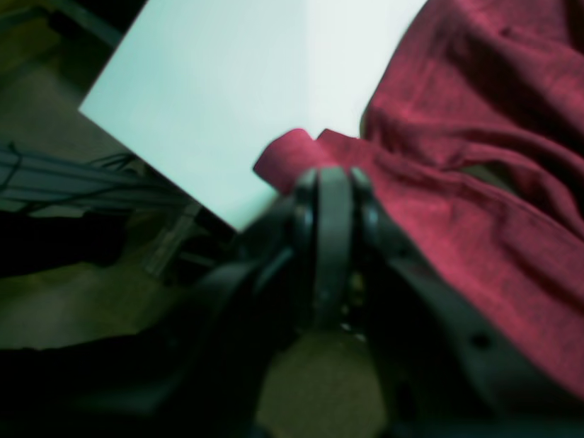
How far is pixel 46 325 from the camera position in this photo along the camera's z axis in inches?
46.82

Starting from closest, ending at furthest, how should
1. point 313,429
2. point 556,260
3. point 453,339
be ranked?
point 453,339
point 556,260
point 313,429

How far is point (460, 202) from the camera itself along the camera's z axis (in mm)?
178

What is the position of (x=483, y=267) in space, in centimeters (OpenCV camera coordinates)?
(8.8, 2.2, 17.0)

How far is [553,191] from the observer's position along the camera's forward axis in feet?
0.559

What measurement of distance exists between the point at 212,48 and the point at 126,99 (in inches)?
2.34

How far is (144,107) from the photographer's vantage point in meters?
0.231

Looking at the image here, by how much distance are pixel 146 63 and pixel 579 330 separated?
26.5cm

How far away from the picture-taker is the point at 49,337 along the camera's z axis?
1184 millimetres

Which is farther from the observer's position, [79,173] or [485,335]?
[79,173]

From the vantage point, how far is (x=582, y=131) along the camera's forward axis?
0.168m

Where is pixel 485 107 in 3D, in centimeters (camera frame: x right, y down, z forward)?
(9.8, -5.6, 18.6)

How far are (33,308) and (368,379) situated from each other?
999 mm

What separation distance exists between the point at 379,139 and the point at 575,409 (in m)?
0.162

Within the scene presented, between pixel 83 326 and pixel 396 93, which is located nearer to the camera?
pixel 396 93

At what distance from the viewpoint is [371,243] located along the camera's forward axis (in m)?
0.090

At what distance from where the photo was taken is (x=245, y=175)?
0.703 feet

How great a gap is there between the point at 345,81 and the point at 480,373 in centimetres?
17.7

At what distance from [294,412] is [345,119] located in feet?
3.078

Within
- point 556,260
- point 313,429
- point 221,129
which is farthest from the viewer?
point 313,429

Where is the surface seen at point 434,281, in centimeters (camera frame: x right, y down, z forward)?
(2.9, 1.3, 7.6)

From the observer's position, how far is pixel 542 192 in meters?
0.173

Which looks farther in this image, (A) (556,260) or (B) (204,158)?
(B) (204,158)
